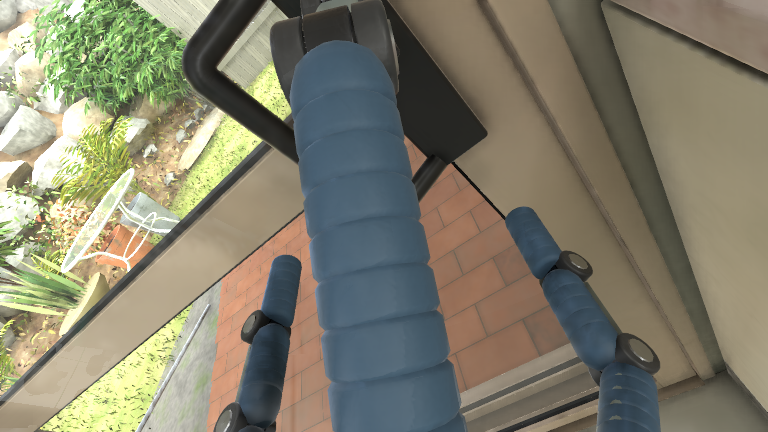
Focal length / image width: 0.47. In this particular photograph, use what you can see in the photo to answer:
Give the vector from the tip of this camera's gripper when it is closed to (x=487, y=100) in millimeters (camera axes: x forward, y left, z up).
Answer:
(62, -64, 59)

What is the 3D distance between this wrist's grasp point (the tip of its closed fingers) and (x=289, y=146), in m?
0.055

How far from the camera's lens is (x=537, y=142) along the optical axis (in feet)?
0.880

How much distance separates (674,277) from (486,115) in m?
0.355

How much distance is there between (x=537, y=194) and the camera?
30.6 centimetres

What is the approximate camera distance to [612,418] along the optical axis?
0.107 metres

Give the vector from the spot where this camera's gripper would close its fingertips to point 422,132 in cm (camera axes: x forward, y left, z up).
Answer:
(5.4, -2.2, 3.7)

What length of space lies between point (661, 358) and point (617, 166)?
544 mm

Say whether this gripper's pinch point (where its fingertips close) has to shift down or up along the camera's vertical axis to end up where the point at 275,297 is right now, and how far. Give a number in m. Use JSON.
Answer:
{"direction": "down", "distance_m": 0.053}

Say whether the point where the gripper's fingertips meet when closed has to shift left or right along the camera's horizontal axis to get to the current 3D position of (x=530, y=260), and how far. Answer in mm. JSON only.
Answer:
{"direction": "right", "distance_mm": 63}

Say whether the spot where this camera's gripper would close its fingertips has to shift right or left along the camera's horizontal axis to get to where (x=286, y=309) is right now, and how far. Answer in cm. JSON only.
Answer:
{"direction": "left", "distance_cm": 4.6}

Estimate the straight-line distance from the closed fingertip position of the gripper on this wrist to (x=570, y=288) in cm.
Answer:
8.8

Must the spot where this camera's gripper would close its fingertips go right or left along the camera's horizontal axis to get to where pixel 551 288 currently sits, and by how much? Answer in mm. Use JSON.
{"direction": "right", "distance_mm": 66}

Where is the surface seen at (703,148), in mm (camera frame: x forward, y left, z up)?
(197, -169, 36)

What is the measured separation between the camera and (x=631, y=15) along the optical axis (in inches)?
6.99

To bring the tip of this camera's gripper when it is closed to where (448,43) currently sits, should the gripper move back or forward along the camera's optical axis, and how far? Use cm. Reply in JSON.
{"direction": "forward", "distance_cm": 3.3}

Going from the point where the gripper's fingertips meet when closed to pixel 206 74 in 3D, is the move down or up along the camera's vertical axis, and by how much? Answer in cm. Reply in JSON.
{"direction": "up", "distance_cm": 4.6}

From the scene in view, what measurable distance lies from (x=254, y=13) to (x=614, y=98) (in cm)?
22.4

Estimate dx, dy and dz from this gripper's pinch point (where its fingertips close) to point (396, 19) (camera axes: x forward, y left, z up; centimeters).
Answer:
(0.7, -0.4, 8.1)

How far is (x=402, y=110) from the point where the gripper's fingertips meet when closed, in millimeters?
63
